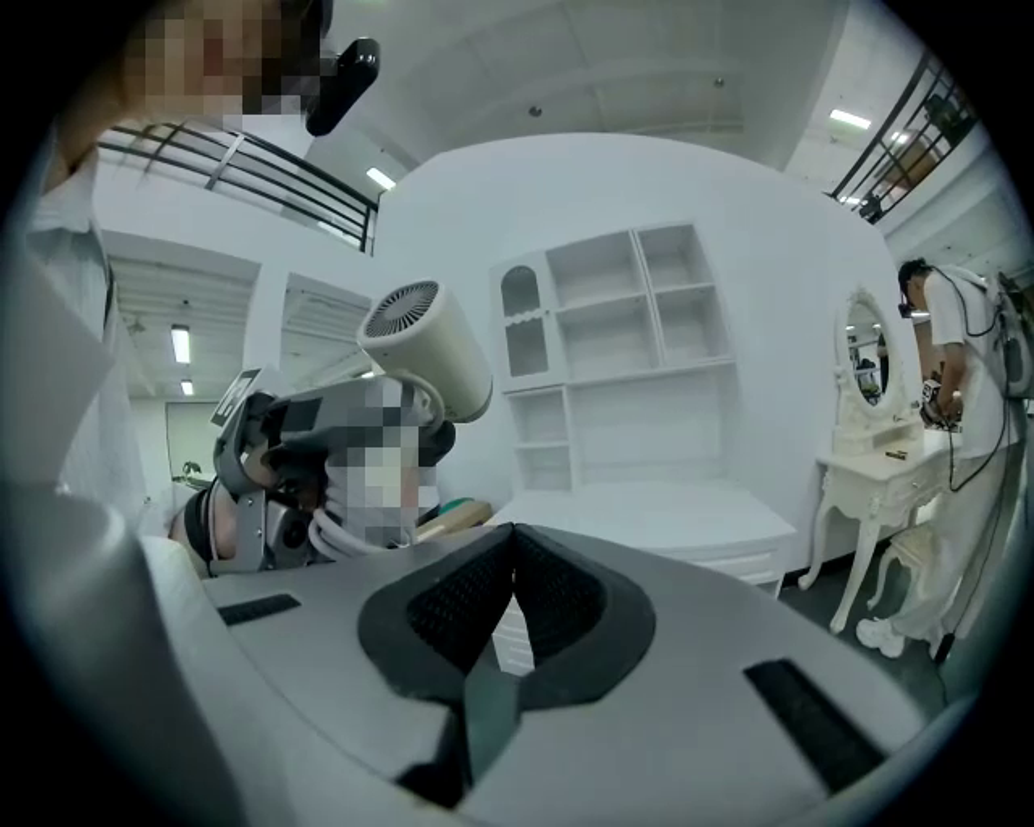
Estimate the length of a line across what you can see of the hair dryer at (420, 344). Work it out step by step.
Real size ≈ 12.3 cm
Opposite edges: (388, 292), (470, 422)
Size in the image = √((470 − 388)² + (422 − 292)²) = 154 px
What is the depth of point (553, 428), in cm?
126.9
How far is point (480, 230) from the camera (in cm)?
143.6
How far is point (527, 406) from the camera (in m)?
1.298
